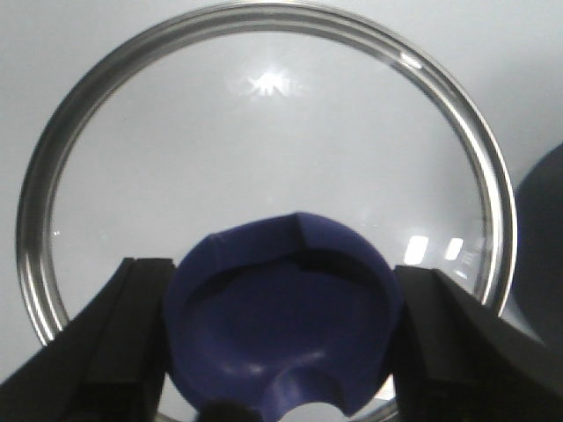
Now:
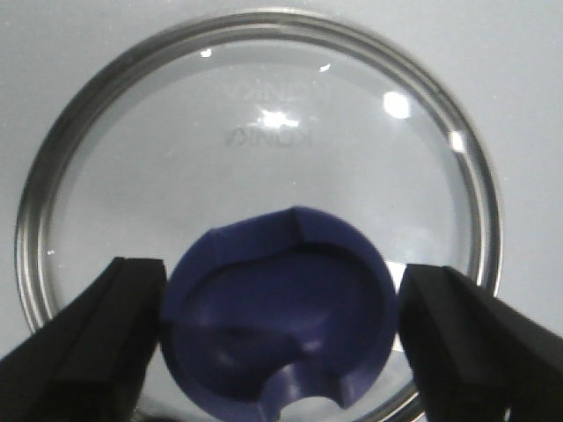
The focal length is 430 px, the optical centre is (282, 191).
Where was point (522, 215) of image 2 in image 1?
[375, 227]
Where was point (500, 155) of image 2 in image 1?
[357, 191]
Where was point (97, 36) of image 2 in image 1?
[119, 138]
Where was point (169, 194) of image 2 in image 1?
[160, 224]
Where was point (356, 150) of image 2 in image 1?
[270, 193]
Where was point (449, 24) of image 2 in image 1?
[317, 119]
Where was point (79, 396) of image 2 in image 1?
on the gripper
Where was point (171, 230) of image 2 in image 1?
[162, 246]
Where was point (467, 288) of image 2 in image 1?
on the gripper
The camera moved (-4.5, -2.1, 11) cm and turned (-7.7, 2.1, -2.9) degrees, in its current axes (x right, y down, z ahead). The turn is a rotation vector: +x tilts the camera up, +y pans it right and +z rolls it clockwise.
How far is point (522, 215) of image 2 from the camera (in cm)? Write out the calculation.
Same point in image 1: (375, 227)
Lens distortion: small
With the camera's turn undone = (375, 227) rotated by (7.7, -2.1, 2.9) degrees = (358, 173)
Shift in x = 358 - 522 = -164 px
Pixels from centre = 358 - 282 = 76 px
Depth = (focal length * move right - pixels from centre * move ahead) / shift = (430 * (-4.5) - 76 * 11) / (-164) = (-1935 - 836) / (-164) = -2771 / (-164) = 16.9 cm
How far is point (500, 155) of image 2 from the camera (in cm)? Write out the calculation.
Same point in image 1: (357, 191)
Lens distortion: small
With the camera's turn undone = (357, 191) rotated by (7.7, -2.1, 2.9) degrees = (343, 136)
Shift in x = 343 - 500 = -157 px
Pixels from centre = 343 - 282 = 61 px
Depth = (focal length * move right - pixels from centre * move ahead) / shift = (430 * (-4.5) - 61 * 11) / (-157) = (-1935 - 671) / (-157) = -2606 / (-157) = 16.6 cm
